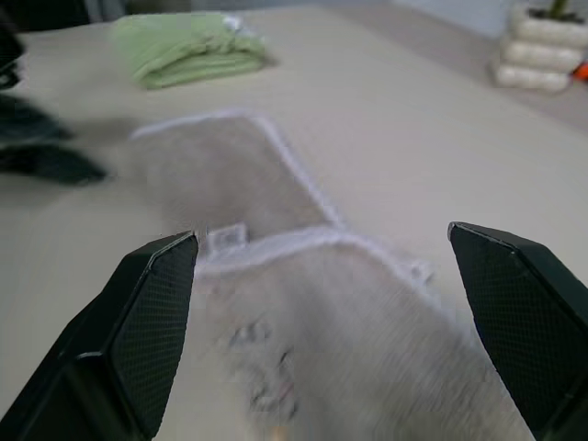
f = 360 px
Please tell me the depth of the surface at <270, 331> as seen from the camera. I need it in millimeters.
192 mm.

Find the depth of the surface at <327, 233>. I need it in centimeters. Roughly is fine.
24 cm.

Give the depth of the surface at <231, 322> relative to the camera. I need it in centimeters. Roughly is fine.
20 cm.

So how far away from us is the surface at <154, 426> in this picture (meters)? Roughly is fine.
0.07 m.

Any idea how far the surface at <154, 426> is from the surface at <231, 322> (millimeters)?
129 mm.

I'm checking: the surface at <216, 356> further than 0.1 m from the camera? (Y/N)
Y.

